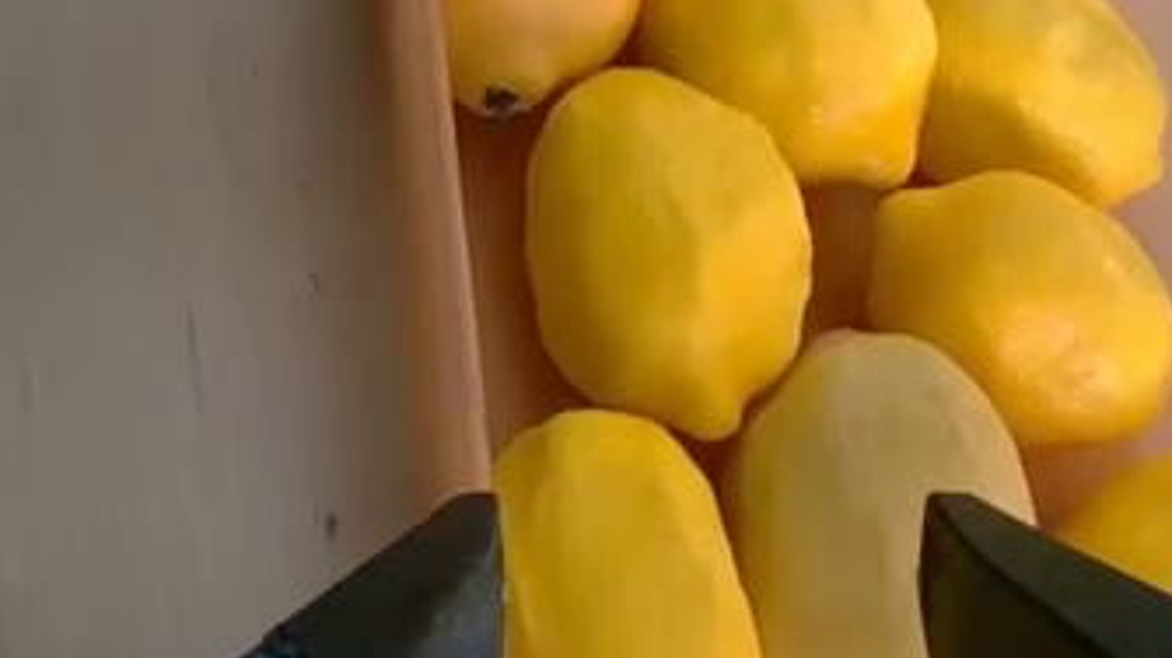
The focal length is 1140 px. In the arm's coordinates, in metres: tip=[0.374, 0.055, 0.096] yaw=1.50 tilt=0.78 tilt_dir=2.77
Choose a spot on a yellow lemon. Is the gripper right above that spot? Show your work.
Yellow lemon: pixel (788, 22)
Where the gripper would land: (548, 653)
Gap right in the image ≈ 0.042 m
Gap up in the image ≈ 0.116 m
Image right, in the arm's axes = (cos(yaw), sin(yaw)) = (cos(1.50), sin(1.50)) = (0.071, 0.997)
Image up, in the arm's axes = (-sin(yaw), cos(yaw)) = (-0.997, 0.071)
Move = gap right × image right + gap up × image up = 0.042 × (0.071, 0.997) + 0.116 × (-0.997, 0.071) = (-0.113, 0.050) m
New position = tip + move = (0.374, 0.055) + (-0.113, 0.050) = (0.261, 0.105) m
Distance to move = √((-0.113)² + 0.050²) = 0.124 m
Lined up (within 0.02 m)? 0.124 ≥ 0.02, so no
